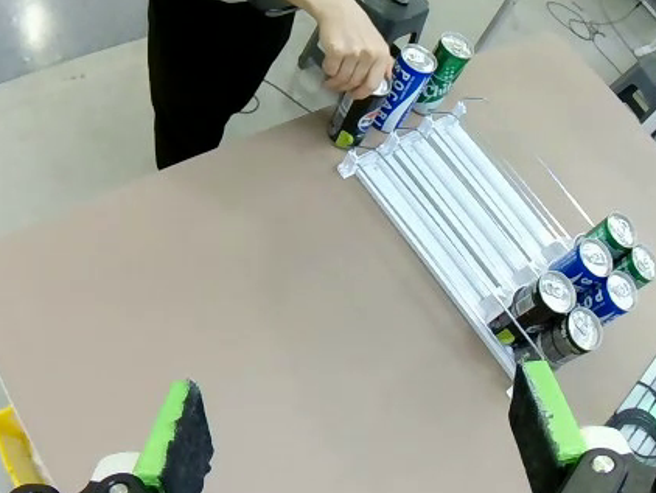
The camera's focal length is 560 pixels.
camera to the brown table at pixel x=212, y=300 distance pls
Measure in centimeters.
Roughly 60.8 centimeters.
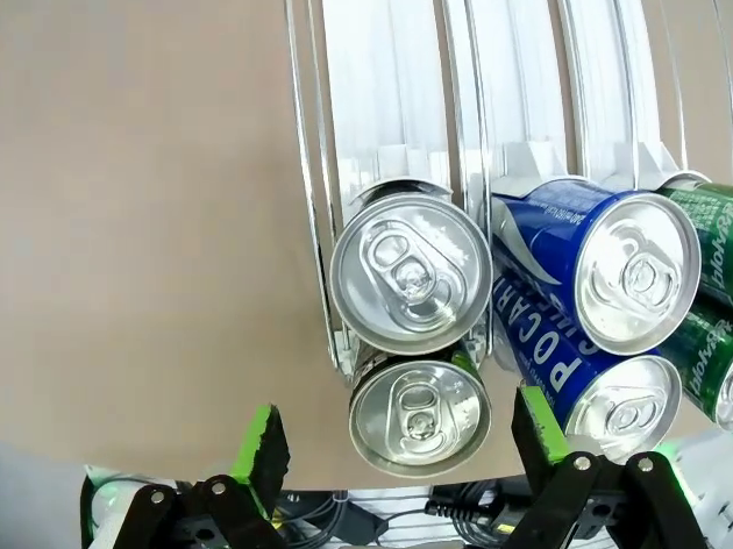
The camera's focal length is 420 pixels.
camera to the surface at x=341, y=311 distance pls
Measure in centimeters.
Roughly 13.3 centimeters.
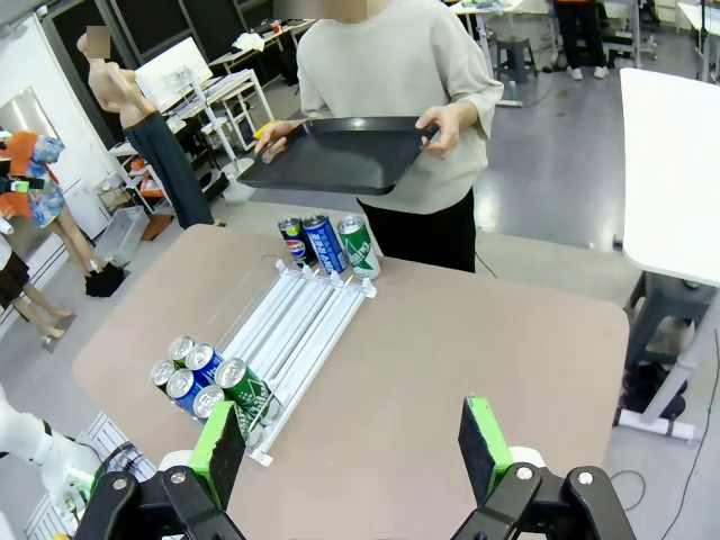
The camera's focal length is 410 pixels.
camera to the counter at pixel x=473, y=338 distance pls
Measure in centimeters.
Roughly 64.7 centimeters.
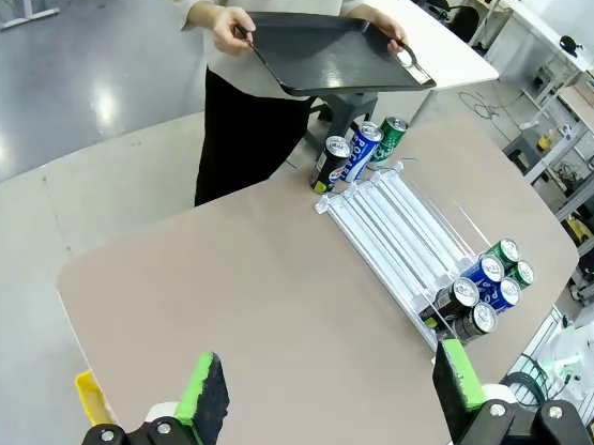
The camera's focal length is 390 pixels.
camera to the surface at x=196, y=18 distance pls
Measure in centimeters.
Roughly 68.5 centimeters.
